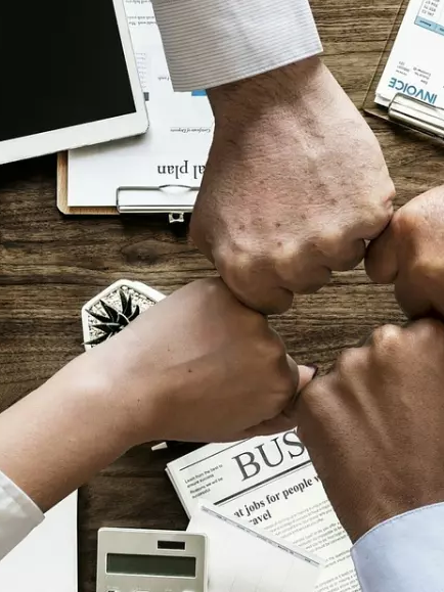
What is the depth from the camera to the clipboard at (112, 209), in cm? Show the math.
Opposite edges: (55, 175), (189, 212)
True size across the view ≈ 16.1 cm
Apparent size = √((189 − 55)² + (212 − 175)²) = 139 px
Focal length ≈ 990 px
Depth = focal length × true size ÷ apparent size = 990 × 16.1 ÷ 139 = 114.7 cm
